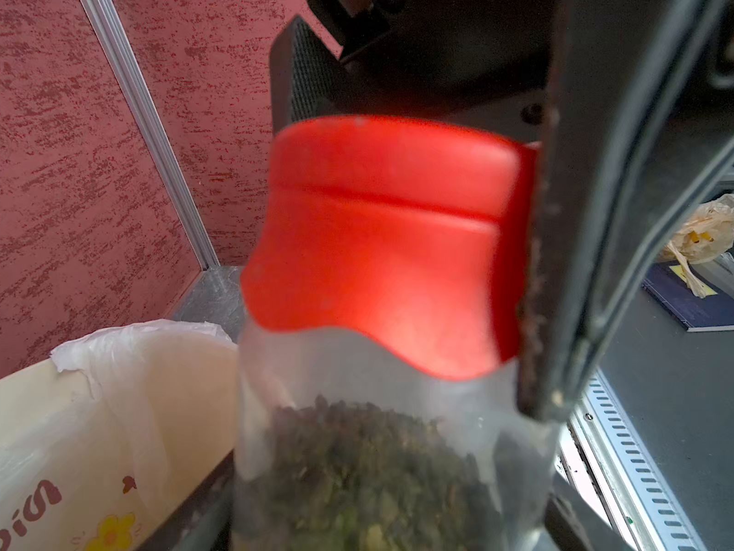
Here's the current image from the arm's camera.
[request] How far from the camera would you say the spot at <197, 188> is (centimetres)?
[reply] That's 77.3 centimetres.
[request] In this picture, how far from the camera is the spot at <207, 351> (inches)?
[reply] 9.4 inches or so.
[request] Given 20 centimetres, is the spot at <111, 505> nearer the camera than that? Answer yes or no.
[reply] No.
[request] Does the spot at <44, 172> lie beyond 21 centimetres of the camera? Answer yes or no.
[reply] Yes.
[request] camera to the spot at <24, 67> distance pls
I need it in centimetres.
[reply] It's roughly 46.7 centimetres from the lens.
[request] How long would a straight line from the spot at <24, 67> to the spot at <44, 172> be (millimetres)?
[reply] That's roughly 138 millimetres.
